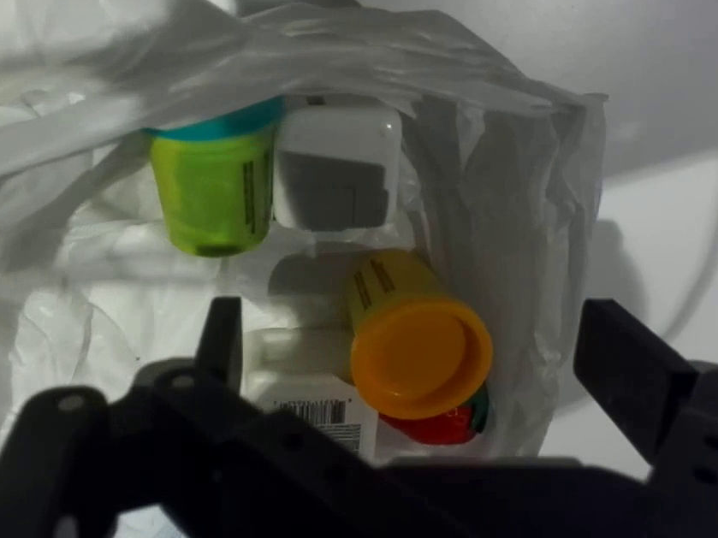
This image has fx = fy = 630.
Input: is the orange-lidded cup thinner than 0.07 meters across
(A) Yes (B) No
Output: A
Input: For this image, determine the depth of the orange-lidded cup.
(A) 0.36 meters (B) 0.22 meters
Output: B
